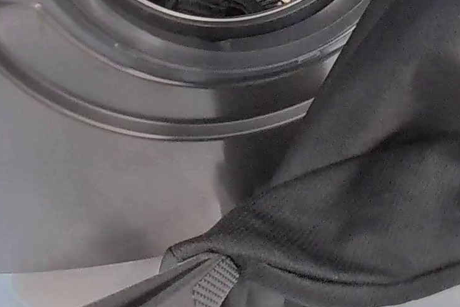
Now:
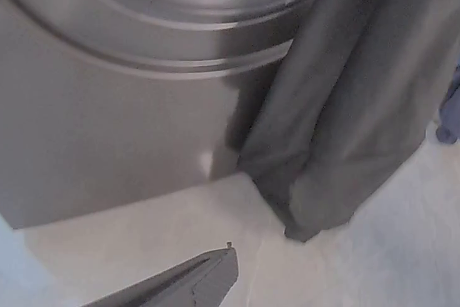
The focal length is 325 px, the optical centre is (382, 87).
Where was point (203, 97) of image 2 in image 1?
[208, 159]
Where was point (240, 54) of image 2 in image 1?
[249, 114]
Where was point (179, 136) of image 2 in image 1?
[177, 198]
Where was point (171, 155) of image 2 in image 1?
[169, 216]
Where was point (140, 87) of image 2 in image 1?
[132, 147]
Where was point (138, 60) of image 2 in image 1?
[130, 117]
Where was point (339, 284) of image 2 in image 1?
out of view
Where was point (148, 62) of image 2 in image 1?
[141, 121]
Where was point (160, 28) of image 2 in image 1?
[154, 84]
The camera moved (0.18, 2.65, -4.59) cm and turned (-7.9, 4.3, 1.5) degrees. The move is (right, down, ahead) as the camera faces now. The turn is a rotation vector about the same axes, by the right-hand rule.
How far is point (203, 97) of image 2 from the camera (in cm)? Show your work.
Match in image 1: (208, 159)
Lens distortion: too large to triangulate
Estimated depth ~ 34.3 cm
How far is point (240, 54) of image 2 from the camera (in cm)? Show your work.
Match in image 1: (249, 114)
Lens distortion: too large to triangulate
Estimated depth ~ 34.5 cm
